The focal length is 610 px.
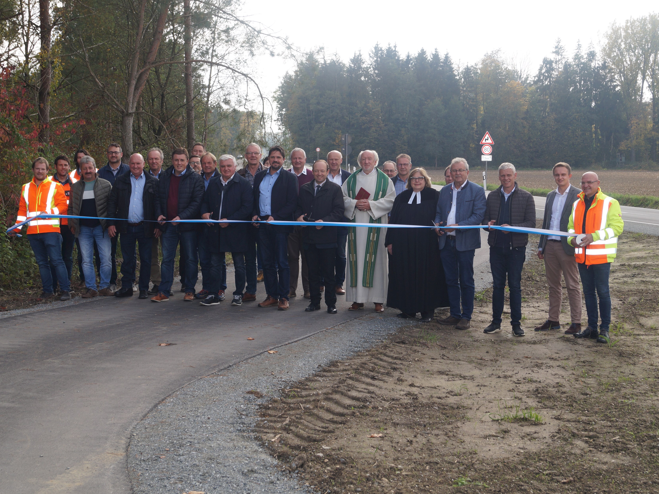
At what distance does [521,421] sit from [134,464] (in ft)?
9.47

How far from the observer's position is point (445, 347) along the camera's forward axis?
7.05m

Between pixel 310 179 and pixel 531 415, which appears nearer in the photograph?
pixel 531 415

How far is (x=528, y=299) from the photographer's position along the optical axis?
33.1 ft

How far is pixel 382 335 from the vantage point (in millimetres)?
7463

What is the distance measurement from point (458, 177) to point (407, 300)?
6.00 feet

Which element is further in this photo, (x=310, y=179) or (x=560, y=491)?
(x=310, y=179)

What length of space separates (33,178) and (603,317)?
27.3ft

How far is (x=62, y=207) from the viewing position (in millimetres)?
9418

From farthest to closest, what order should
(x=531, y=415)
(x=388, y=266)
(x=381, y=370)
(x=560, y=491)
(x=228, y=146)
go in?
(x=228, y=146) → (x=388, y=266) → (x=381, y=370) → (x=531, y=415) → (x=560, y=491)

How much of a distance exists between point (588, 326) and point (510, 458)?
147 inches

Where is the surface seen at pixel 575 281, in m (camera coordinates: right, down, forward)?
(3.08, 0.44, 7.56)

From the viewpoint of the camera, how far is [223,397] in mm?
5235

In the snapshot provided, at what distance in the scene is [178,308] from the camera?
8844mm

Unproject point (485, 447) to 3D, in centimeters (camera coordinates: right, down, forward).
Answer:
(111, 142, 432)

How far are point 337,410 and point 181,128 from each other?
17.0 meters

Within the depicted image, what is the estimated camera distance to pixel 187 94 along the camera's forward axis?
61.1 ft

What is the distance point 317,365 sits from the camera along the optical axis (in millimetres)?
6140

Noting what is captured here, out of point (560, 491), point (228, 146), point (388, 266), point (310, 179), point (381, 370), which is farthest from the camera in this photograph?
point (228, 146)

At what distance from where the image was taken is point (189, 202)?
944cm

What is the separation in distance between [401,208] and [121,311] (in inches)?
163

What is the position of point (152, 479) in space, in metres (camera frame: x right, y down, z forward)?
(-1.09, 1.44, 3.82)
